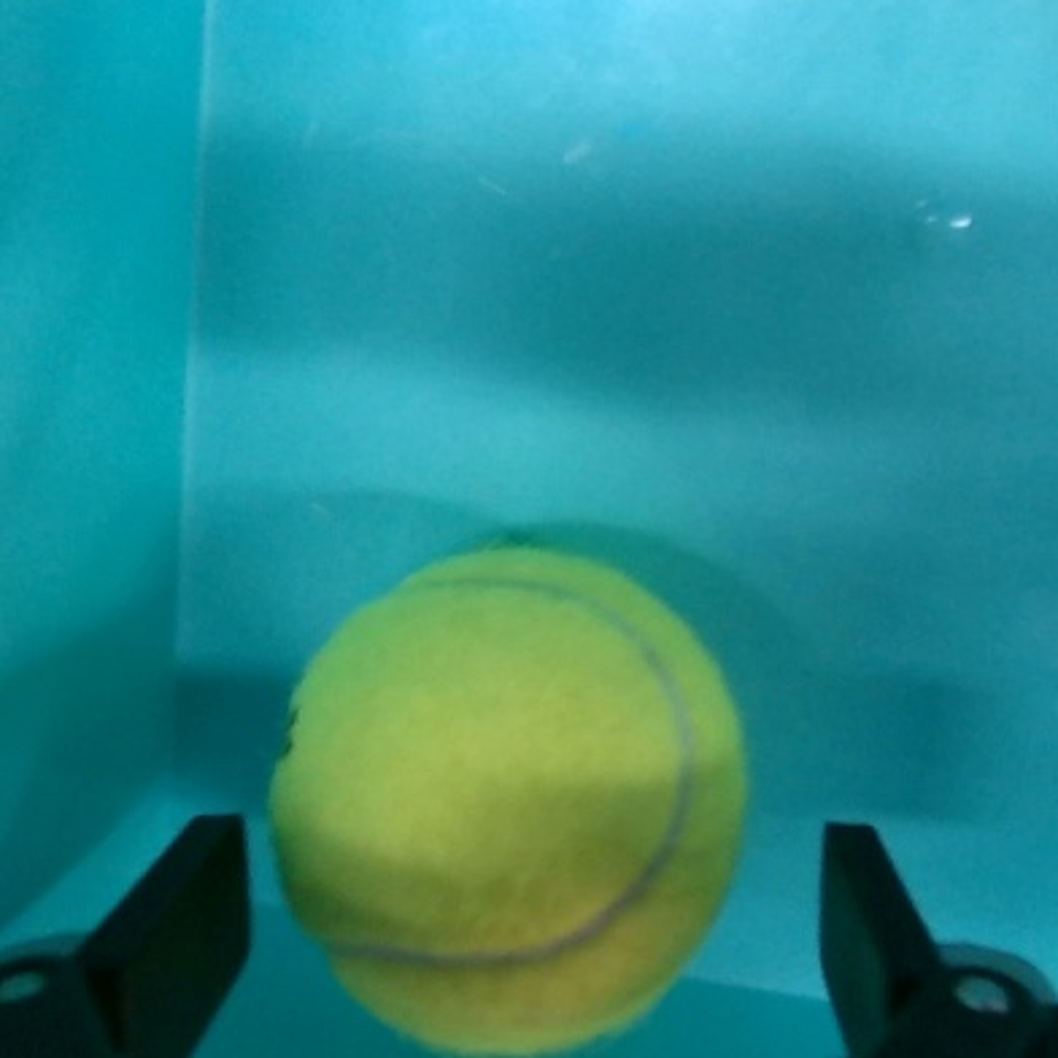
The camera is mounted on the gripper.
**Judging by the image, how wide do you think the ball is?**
~6.7 cm

